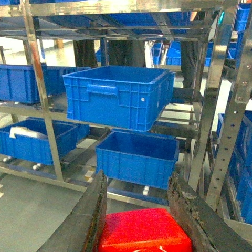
the red block at pixel (145, 231) distance from the shelf at pixel (45, 110) (inches):
36.8
the red block at pixel (145, 231) depth (inches):
3.0
farther one between the point at (104, 119) and the shelf at pixel (45, 110):
shelf at pixel (45, 110)
lens-to-point at (234, 108) distance (inches):
29.2
the point at (92, 203) depth estimate (inches):
2.9
lens-to-point at (25, 121) distance (inches):
61.4
direct distance the point at (221, 243)–the point at (25, 121) (inches):
66.8
